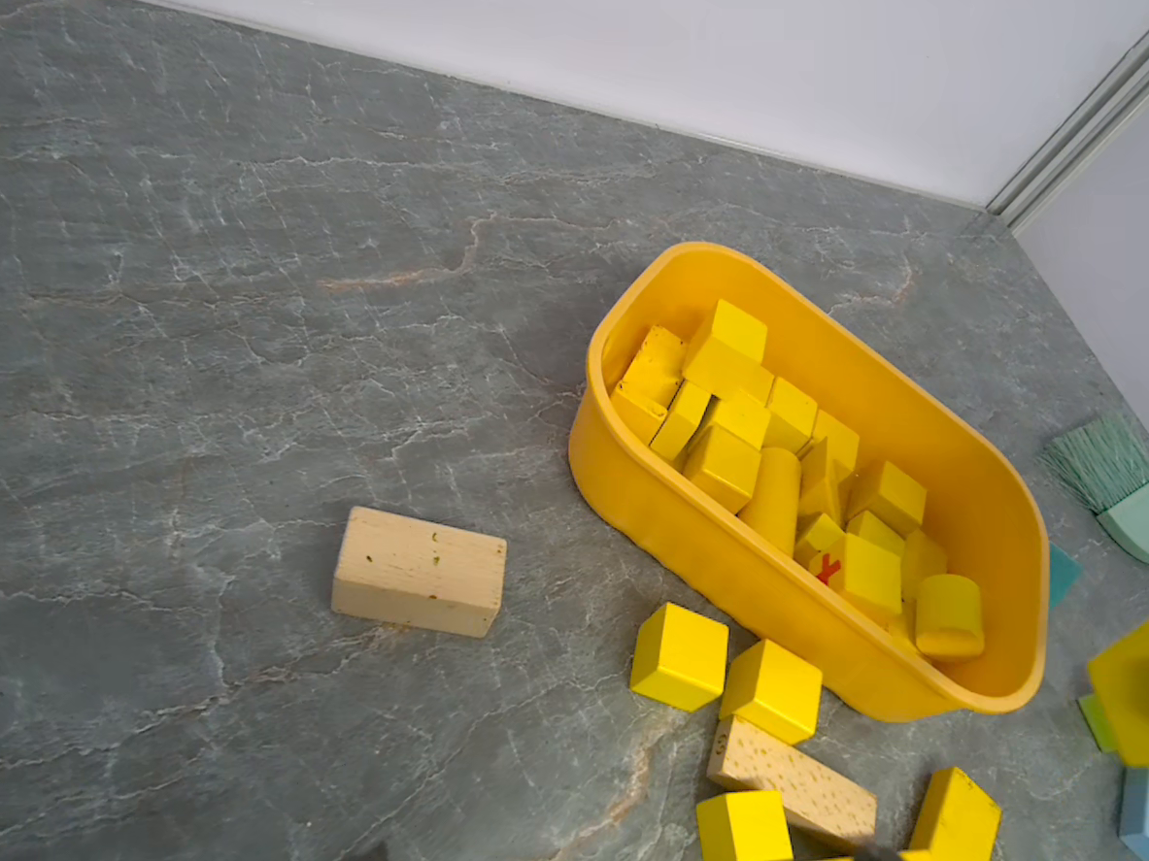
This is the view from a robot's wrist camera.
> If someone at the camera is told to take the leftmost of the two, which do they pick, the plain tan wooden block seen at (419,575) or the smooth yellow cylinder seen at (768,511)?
the plain tan wooden block
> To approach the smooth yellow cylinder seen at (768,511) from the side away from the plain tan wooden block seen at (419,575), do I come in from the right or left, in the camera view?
right
